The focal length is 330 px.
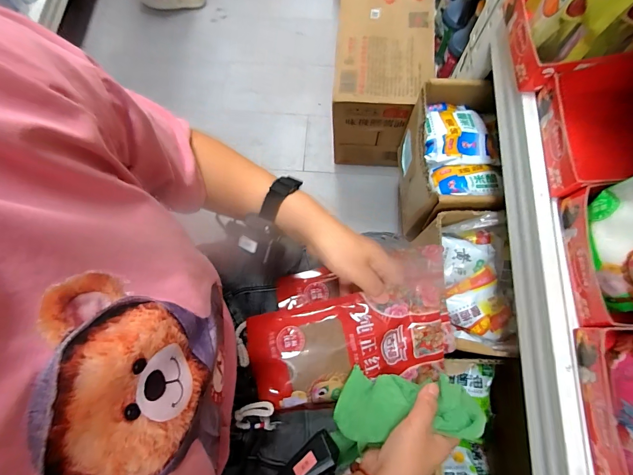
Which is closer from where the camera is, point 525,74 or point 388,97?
point 525,74

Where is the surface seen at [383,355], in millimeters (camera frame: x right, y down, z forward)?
(80, 141, 387)

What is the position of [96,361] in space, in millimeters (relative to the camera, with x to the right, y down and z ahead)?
(-121, 68, 180)

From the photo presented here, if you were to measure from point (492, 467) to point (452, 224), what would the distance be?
18.06 inches

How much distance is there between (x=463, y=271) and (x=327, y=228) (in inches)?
13.41

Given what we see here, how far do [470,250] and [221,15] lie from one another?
1243 millimetres

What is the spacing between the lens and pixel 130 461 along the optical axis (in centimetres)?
18.3

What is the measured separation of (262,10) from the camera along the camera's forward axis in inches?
48.62

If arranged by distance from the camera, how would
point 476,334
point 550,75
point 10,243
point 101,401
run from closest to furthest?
point 10,243 → point 101,401 → point 550,75 → point 476,334

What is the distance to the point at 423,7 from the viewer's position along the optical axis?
80.8cm

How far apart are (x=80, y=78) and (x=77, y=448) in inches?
8.38

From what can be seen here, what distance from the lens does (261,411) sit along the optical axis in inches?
14.90

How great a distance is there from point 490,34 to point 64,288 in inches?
26.02

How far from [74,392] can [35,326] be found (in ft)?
0.128

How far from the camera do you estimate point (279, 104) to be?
1122mm

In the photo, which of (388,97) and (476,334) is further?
(388,97)

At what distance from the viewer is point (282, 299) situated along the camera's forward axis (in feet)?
1.438

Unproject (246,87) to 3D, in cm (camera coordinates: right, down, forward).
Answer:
(-24.6, -53.1, 115.3)

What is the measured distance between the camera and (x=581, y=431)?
1.065ft

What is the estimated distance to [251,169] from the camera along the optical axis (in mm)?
381

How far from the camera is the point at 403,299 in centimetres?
37.5

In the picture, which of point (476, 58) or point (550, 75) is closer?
point (550, 75)

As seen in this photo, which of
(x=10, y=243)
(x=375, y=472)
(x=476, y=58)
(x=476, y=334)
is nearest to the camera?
(x=10, y=243)
